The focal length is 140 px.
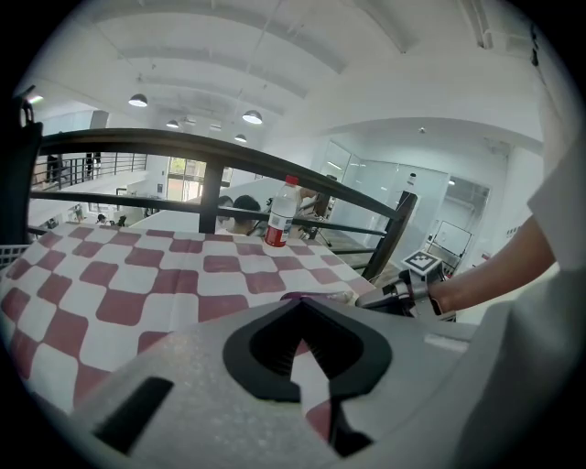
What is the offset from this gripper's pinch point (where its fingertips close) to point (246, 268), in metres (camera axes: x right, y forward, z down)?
(-0.130, 0.210, 0.033)

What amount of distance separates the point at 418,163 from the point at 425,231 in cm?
165.1

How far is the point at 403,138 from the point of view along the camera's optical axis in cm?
269.4

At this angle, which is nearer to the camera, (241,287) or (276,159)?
(241,287)

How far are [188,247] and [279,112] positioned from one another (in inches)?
231.79

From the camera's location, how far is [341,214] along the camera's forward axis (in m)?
4.53

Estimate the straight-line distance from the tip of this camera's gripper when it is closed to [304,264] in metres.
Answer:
0.31

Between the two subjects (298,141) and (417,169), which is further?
(298,141)

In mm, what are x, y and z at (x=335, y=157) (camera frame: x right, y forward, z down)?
(1127, 3708, -2247)

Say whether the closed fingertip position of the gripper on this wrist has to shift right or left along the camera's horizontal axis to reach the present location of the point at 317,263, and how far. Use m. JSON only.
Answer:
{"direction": "right", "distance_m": 0.059}

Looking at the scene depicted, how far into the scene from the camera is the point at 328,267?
1.474 ft

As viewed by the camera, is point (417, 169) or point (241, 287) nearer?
point (241, 287)

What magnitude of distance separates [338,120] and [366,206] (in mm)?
2298

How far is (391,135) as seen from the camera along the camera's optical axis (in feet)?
9.68

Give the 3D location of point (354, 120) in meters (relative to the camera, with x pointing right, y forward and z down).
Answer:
(0.938, 1.797, -1.845)

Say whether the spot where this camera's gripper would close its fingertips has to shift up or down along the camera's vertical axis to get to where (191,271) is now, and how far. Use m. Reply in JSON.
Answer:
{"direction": "down", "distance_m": 0.027}

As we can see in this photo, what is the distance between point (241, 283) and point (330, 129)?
10.233 feet

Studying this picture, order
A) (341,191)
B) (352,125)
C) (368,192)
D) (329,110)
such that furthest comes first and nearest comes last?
(368,192)
(329,110)
(352,125)
(341,191)

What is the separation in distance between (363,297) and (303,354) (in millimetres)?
169

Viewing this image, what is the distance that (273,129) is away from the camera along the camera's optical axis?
5.04 m

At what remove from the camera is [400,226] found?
1.33 metres

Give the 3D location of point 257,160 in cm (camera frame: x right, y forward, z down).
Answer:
(-13.9, 44.8, -25.7)

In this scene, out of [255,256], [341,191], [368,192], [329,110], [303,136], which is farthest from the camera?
[368,192]

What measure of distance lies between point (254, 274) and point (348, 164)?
4.62m

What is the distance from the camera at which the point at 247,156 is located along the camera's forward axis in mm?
425

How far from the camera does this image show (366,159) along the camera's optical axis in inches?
152.28

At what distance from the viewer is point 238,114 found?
423.3 cm
